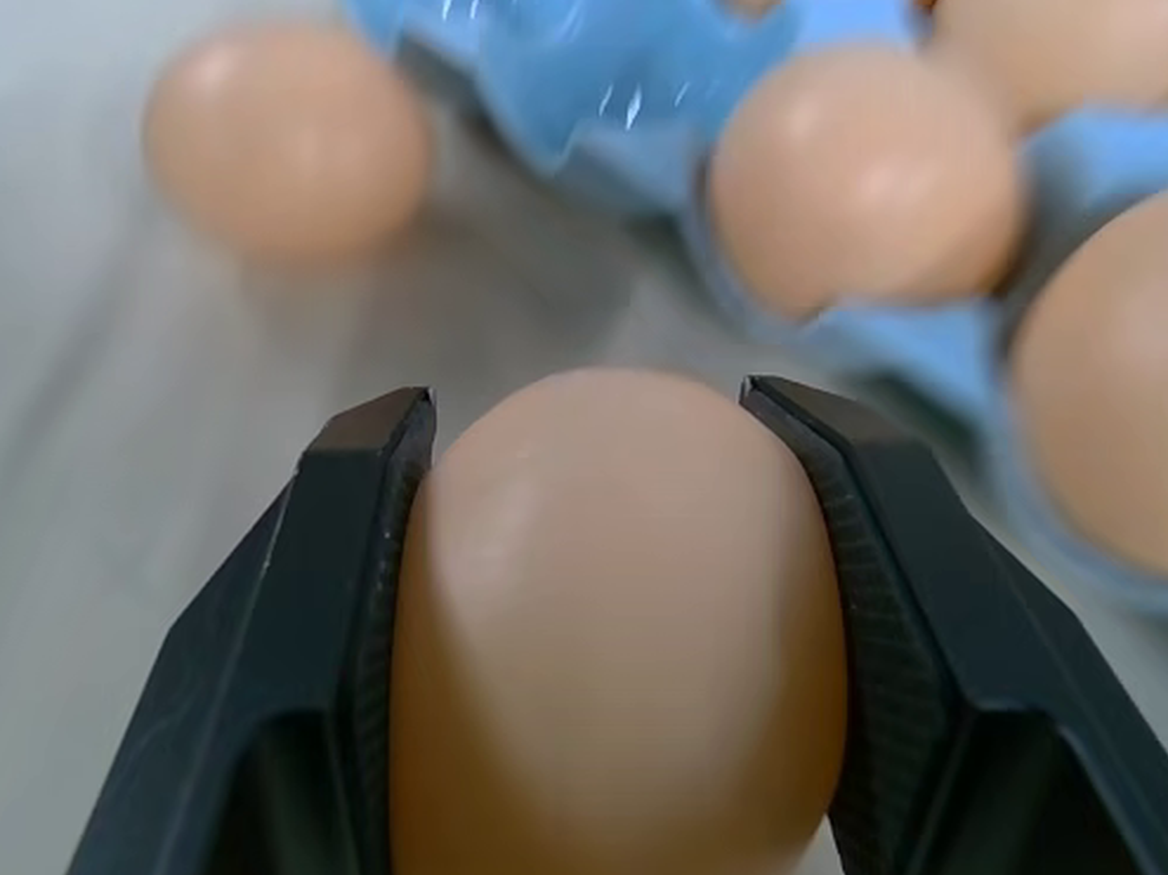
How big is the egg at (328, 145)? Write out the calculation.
Actual size ≈ 4.6 cm
Opposite edges: (145, 145), (432, 145)
Apparent size = 432 − 145 = 287 px
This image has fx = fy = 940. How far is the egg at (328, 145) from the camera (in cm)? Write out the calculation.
Depth = focal length × actual size ÷ apparent size = 940 × 4.6 ÷ 287 = 15.1 cm
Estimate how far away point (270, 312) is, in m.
0.169
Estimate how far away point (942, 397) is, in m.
0.106
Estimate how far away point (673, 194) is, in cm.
12.7
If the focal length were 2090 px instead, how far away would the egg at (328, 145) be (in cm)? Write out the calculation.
Depth = focal length × actual size ÷ apparent size = 2090 × 4.6 ÷ 287 = 33.5 cm
